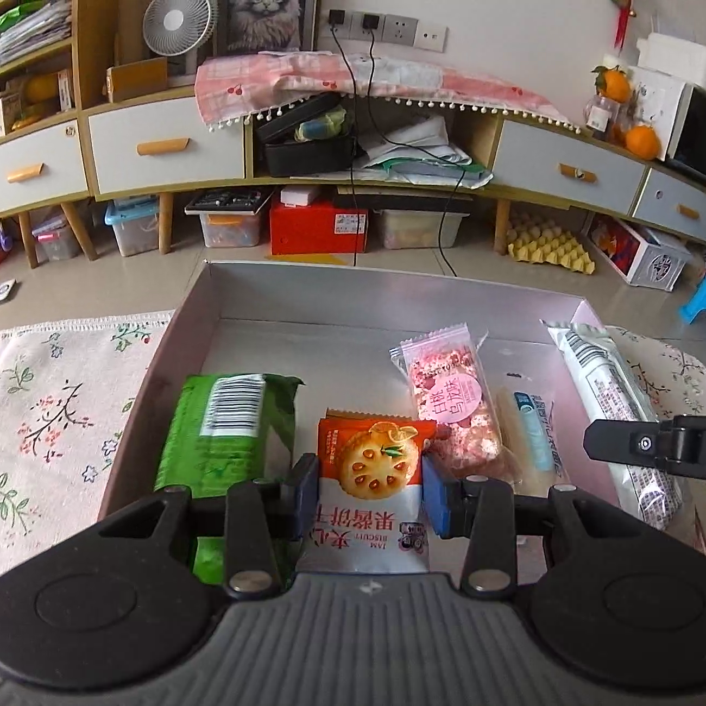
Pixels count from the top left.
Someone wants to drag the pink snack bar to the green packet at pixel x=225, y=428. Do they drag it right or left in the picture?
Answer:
left
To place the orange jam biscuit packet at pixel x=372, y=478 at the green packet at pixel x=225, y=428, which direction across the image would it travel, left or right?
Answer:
left
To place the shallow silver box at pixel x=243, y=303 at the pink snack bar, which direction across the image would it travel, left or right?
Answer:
right
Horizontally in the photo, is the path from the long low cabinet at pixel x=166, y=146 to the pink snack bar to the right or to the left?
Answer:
right
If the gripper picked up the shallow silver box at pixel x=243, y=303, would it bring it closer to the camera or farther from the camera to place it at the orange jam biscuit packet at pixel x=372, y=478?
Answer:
closer
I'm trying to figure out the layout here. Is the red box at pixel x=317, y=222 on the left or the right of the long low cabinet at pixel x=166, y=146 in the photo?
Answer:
right
